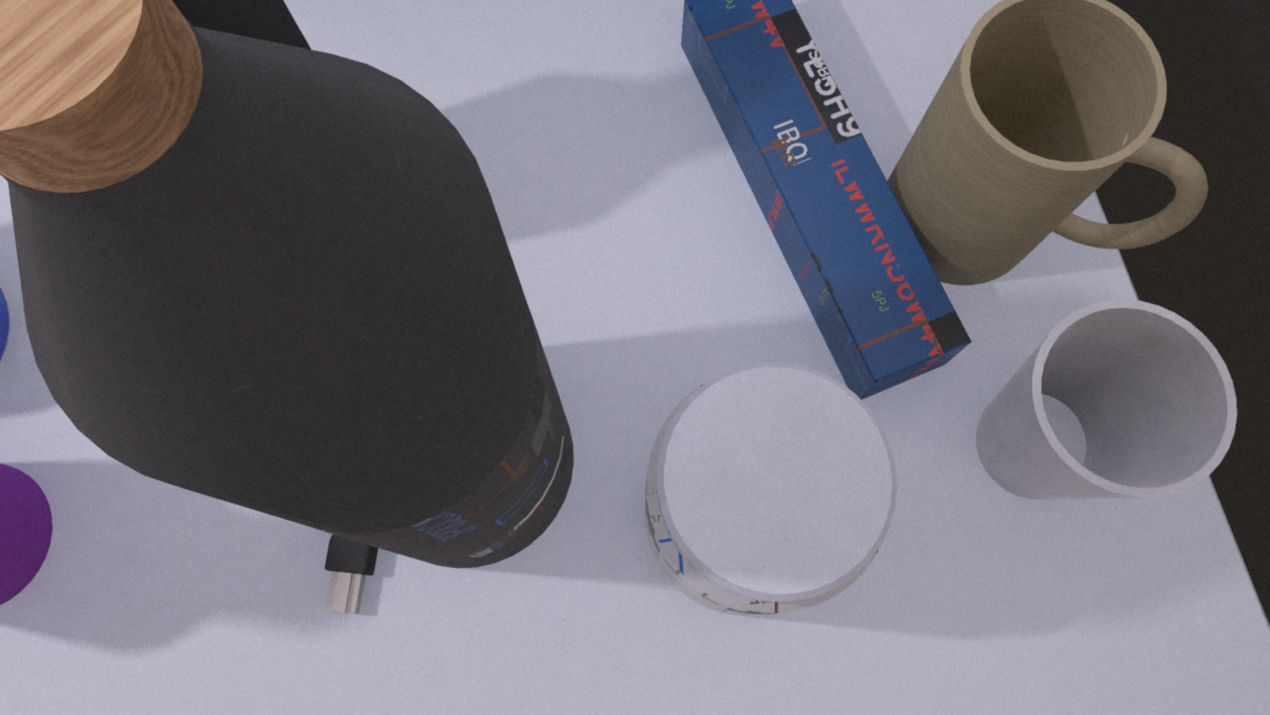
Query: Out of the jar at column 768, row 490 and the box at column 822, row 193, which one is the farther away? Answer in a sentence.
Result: The box sits farther back.
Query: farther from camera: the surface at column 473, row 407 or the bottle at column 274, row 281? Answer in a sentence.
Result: The surface at column 473, row 407 is further.
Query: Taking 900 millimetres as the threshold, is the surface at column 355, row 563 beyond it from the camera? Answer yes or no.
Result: No.
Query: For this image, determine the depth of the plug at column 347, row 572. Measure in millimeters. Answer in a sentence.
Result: It's roughly 389 millimetres from the lens.
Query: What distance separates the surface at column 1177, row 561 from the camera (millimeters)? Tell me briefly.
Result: 401 millimetres from the camera.
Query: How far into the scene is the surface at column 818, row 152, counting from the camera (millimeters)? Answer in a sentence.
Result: It's about 407 millimetres away.
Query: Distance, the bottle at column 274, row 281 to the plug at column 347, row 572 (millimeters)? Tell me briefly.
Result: Around 266 millimetres, point to point.
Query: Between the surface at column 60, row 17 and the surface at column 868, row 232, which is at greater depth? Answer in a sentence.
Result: It would be the surface at column 868, row 232.
